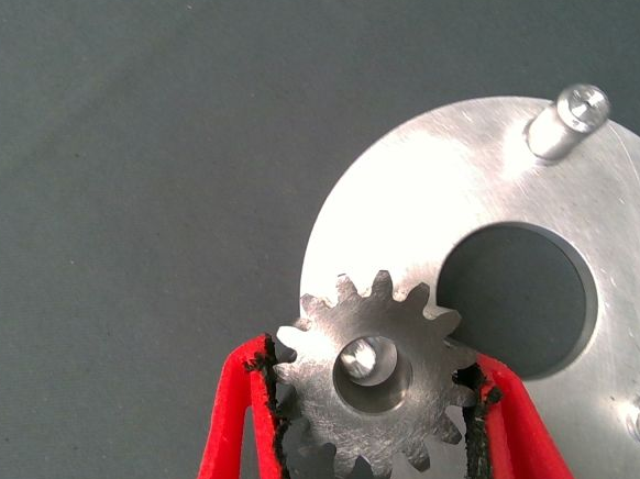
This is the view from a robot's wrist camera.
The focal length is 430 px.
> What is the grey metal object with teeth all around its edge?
It is a gear.
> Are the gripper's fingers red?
Yes, the gripper's fingers are red.
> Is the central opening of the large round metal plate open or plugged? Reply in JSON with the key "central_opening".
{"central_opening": "open"}
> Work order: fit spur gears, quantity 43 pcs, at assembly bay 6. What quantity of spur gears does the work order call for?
The work order calls for 43 pcs of spur gears.
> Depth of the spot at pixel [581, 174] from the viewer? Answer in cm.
Roughly 13.4cm.
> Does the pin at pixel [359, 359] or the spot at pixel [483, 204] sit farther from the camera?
The spot at pixel [483, 204].
